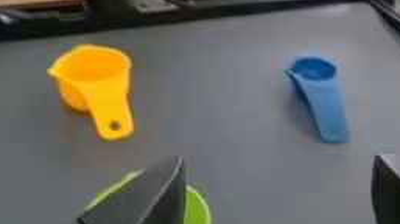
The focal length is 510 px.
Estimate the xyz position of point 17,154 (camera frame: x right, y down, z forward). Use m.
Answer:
(-0.162, 0.038, 0.473)

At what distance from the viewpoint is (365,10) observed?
30.02 inches

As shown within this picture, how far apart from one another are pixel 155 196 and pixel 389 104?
0.498 m

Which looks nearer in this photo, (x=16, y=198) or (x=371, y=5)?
(x=16, y=198)

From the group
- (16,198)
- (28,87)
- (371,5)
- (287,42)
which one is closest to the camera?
(16,198)

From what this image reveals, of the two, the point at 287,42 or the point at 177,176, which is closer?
the point at 177,176

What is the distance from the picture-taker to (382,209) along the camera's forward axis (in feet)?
0.323

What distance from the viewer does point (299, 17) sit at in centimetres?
74.0

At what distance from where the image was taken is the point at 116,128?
1.615 ft

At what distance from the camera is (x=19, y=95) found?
563 mm

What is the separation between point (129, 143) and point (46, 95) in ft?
0.442

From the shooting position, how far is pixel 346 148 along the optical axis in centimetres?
47.0

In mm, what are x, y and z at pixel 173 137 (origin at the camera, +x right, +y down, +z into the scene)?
(-24, 24, 491)

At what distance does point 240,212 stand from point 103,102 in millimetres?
178

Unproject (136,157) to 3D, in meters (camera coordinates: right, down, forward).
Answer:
(-0.056, 0.041, 0.465)

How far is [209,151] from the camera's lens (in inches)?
18.50

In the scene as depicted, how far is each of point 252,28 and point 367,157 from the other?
0.307 meters

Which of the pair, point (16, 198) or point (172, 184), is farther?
point (16, 198)

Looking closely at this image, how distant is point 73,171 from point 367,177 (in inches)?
10.01

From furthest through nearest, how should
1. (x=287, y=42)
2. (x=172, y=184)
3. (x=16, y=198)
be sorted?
(x=287, y=42) → (x=16, y=198) → (x=172, y=184)

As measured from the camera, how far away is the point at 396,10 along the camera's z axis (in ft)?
2.424

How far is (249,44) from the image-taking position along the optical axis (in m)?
0.664

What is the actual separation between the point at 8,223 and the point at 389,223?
356mm
